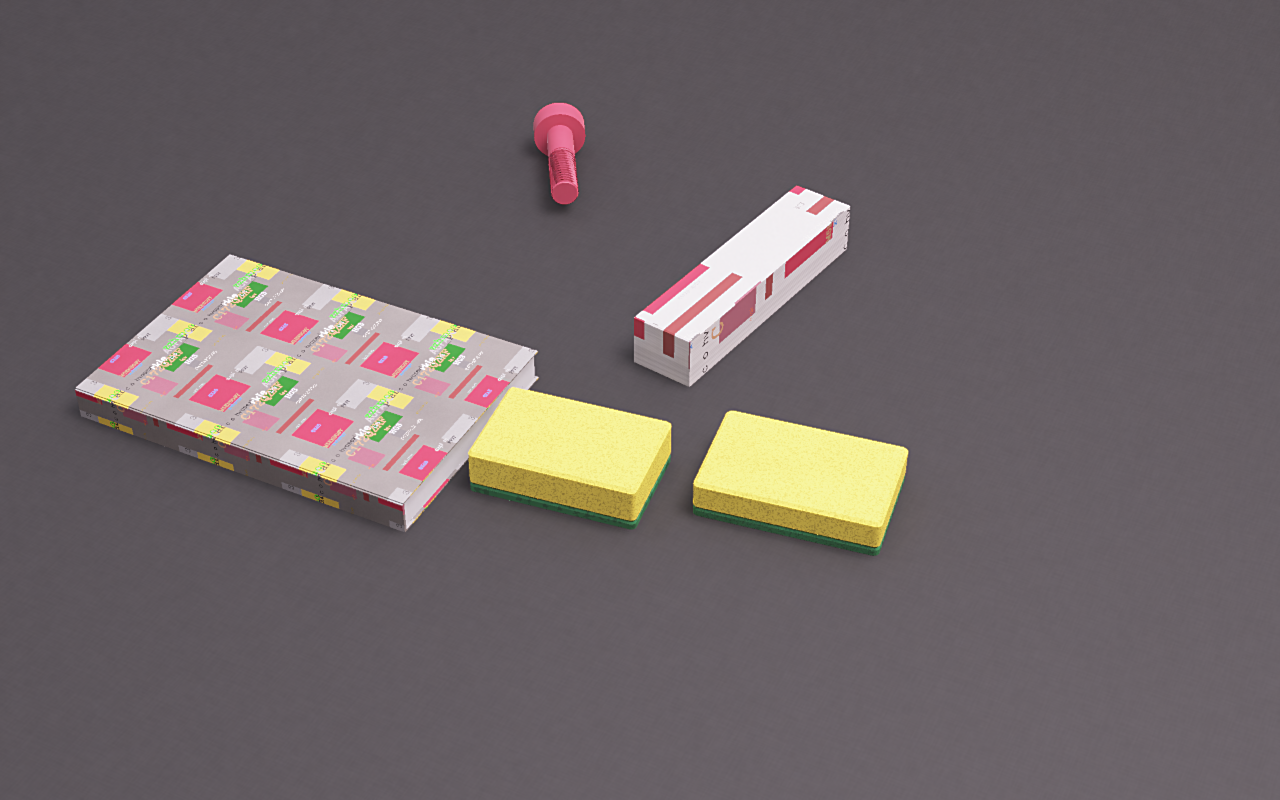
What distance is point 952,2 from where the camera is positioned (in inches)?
65.20

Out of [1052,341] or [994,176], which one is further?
[994,176]

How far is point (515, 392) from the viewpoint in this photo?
3.918 ft

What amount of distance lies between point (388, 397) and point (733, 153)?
393 millimetres

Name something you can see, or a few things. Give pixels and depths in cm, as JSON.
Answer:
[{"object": "box", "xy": [740, 285], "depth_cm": 127.1}, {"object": "bolt", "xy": [560, 147], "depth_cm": 141.8}]

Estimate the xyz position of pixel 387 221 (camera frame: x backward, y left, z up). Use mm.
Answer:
(-1394, 180, 128)

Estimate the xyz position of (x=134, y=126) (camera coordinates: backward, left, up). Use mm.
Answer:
(-1493, 387, 209)

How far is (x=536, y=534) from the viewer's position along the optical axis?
1.141 metres

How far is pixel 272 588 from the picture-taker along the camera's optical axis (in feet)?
3.625

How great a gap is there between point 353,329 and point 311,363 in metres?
0.042

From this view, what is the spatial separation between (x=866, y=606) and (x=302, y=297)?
437 millimetres

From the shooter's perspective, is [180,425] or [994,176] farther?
[994,176]

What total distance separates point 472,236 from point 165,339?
0.240m

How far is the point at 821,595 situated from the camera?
1103 millimetres

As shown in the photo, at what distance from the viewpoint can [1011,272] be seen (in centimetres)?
134.9

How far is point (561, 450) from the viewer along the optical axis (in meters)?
1.152

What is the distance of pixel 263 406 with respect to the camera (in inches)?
47.09

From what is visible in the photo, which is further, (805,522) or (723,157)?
(723,157)
